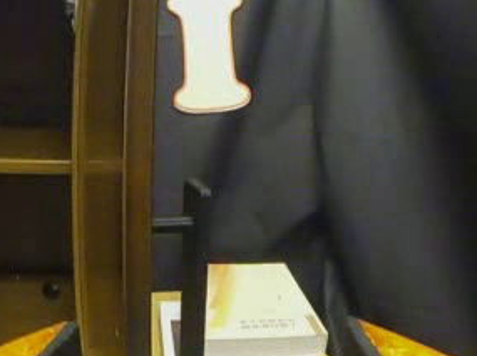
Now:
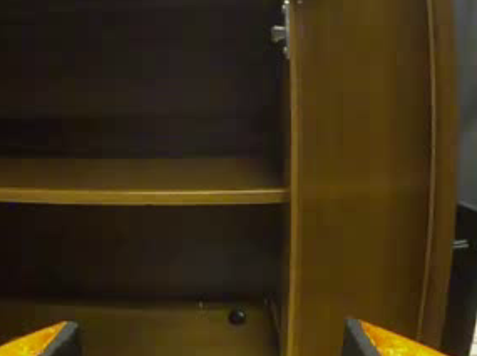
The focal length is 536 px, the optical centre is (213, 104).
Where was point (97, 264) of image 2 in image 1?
out of view
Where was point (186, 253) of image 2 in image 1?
out of view
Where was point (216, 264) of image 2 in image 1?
[29, 240]
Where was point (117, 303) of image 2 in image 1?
out of view
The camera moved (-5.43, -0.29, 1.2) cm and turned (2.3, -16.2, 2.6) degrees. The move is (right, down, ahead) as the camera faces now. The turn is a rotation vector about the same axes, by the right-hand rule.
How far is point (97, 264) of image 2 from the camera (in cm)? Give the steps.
In image 1: out of view, so can't triangulate
Depth by eye ≈ 82.6 cm
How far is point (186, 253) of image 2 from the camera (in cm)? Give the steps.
In image 1: out of view, so can't triangulate
Depth by eye ≈ 82.5 cm
